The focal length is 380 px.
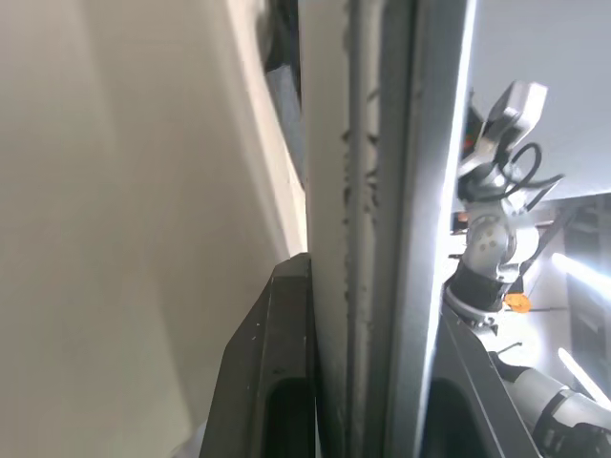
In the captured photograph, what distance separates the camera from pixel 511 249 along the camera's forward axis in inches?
13.45

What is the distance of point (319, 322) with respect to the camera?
0.06 m

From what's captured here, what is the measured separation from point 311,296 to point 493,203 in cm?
32.7

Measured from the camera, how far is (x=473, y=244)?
363 millimetres

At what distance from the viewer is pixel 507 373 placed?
353 mm

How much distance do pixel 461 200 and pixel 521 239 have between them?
63 millimetres

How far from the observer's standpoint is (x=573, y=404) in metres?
0.32

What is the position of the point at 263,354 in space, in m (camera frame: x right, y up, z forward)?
(-0.007, -0.021, 0.061)

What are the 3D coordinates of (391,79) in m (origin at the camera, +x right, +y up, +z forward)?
(0.010, 0.017, 0.044)

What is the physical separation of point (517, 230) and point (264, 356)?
341 mm

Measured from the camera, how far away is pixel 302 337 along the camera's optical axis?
6.2cm

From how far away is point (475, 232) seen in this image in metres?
0.36

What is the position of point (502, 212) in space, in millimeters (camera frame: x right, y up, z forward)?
(181, 15, 341)

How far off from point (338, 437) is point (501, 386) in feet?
0.09

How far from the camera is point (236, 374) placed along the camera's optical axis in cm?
6.0

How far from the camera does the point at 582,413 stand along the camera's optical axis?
310 mm
